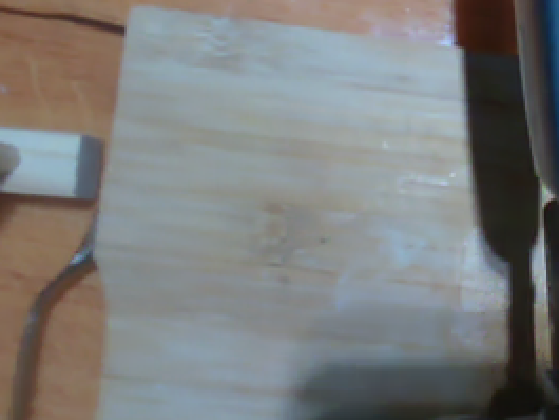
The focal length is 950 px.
What's the camera depth reading for pixel 439,254?
=> Roughly 0.282 m.
What's the camera depth reading for pixel 279,351?
=> Roughly 0.287 m.
What's the camera depth reading for pixel 482,336?
=> Roughly 0.279 m.
